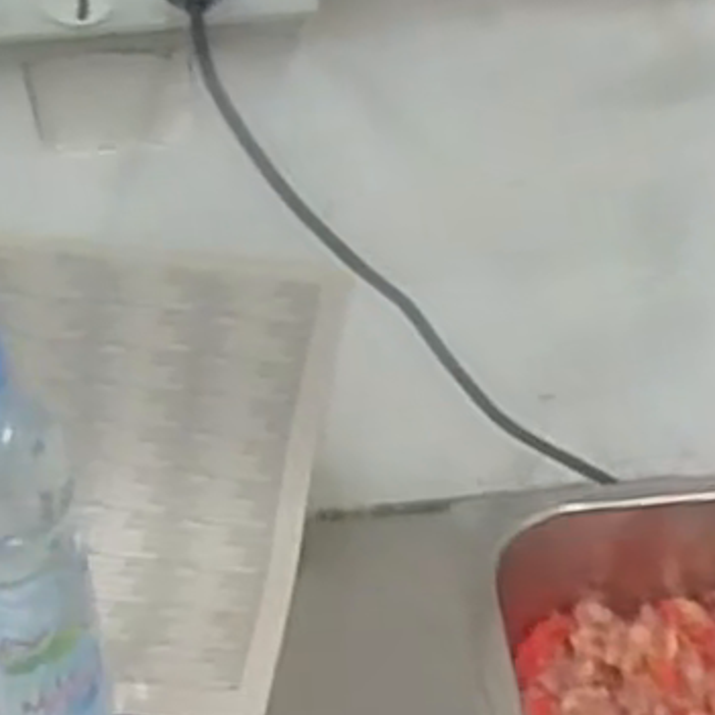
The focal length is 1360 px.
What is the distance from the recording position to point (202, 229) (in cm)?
68.5

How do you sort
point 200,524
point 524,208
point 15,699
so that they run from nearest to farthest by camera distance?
1. point 15,699
2. point 524,208
3. point 200,524

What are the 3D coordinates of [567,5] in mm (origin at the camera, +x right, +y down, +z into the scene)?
(101, -169, 647)

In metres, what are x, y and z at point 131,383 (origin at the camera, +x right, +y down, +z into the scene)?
(-0.126, 0.015, 0.753)

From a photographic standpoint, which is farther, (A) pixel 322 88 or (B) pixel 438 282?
(B) pixel 438 282

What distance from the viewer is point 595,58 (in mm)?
667

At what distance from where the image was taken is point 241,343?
739 mm

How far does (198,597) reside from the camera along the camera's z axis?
0.76 m

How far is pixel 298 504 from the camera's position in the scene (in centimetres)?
79.0

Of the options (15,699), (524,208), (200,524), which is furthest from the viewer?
(200,524)

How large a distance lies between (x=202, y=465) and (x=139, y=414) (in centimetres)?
5.0

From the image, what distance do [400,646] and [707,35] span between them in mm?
389

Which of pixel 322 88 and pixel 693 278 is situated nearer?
pixel 322 88

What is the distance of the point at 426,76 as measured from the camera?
663 mm

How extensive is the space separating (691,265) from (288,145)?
9.20 inches

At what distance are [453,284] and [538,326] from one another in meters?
0.06

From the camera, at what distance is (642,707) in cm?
55.2

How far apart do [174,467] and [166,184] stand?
0.642ft

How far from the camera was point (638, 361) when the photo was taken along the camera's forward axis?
77.4cm

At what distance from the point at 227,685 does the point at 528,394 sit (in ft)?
0.76

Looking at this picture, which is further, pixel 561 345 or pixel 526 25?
pixel 561 345

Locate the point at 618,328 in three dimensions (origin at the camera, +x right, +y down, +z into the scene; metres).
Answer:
(0.143, -0.016, 0.759)

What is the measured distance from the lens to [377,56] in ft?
2.13
